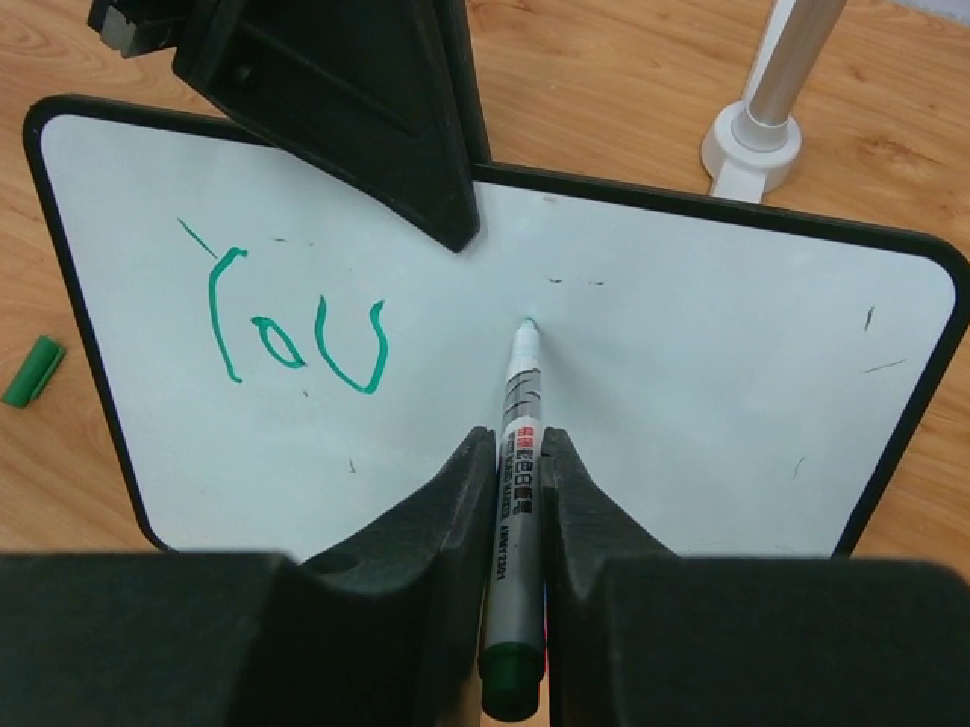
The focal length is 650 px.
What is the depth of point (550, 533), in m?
0.095
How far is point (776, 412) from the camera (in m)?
0.211
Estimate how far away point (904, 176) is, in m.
0.437
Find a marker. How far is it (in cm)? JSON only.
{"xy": [511, 665], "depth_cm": 9.0}
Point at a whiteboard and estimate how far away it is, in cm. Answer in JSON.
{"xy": [296, 333], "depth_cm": 22.4}
